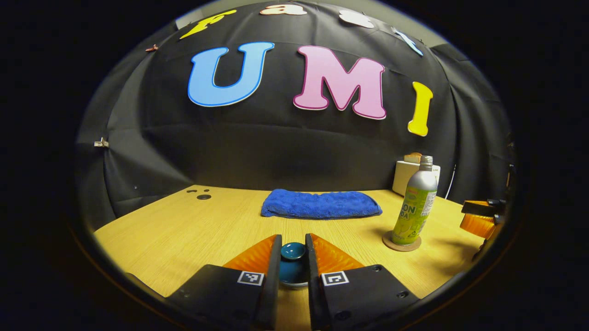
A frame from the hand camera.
Estimate the camera's range to the teacup lid at (293,252). Use centimeters.
Its depth is about 10.6 centimeters.
What's the camera's distance to the spot at (245,86) (centimeters)?
40.0 centimeters, roughly.
For the spot at (274,230) and the spot at (256,138), which is farther from the camera?
the spot at (256,138)
Estimate depth: the spot at (401,152). Use centimeters.
Roughly 52.1 centimeters.
Is the spot at (367,172) nearer to the camera than the spot at (360,212), or the other way round?
The closer one is the spot at (360,212).
Work out how far the spot at (224,149) is from the camera's viewpoint. Use centimeters.
The depth is 47.7 centimeters.
